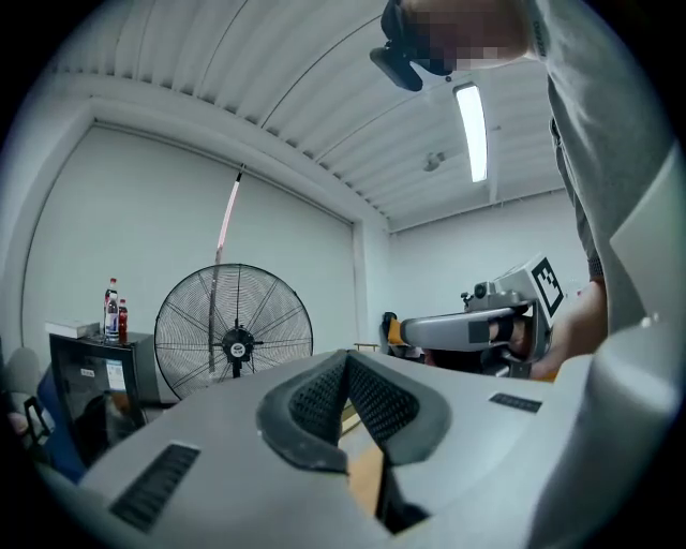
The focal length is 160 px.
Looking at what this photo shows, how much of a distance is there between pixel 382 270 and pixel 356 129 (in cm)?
193.8

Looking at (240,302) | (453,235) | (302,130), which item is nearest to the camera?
(240,302)

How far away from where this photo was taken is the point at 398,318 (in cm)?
265.7

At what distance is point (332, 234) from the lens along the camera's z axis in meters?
2.106

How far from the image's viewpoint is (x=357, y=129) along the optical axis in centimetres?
124.3

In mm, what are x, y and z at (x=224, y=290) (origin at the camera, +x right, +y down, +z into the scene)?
(-532, 79, 634)

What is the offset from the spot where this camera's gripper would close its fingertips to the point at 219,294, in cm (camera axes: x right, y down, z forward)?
(-56.0, 4.4, 50.9)

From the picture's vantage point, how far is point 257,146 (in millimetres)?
1168

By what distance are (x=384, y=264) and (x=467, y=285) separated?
4.483ft

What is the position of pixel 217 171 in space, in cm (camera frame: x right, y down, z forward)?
(-112.0, -90.6, 108.7)

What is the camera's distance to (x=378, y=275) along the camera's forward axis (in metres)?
2.454

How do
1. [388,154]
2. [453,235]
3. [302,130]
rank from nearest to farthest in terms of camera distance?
[302,130], [388,154], [453,235]

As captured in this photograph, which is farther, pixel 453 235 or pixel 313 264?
pixel 453 235

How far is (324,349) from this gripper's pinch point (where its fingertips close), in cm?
178.1

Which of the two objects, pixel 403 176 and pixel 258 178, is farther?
pixel 403 176

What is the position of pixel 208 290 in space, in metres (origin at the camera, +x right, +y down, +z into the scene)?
(-0.591, 0.077, 0.592)

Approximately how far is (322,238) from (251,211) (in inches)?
34.10

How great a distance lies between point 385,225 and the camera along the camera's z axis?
282.1 cm

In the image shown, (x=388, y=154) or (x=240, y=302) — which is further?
(x=388, y=154)

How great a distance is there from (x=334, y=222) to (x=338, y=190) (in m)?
0.433

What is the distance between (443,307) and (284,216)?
2553 millimetres

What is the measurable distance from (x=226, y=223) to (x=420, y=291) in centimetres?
273.9

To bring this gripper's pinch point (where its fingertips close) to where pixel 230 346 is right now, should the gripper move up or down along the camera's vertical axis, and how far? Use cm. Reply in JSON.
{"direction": "down", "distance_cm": 27.5}

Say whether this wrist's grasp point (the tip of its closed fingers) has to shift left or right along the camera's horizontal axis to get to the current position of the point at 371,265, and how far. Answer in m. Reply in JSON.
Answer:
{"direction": "right", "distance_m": 0.407}

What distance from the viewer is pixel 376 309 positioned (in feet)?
7.490

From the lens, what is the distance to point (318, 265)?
183.8 centimetres

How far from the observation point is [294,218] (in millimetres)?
1678
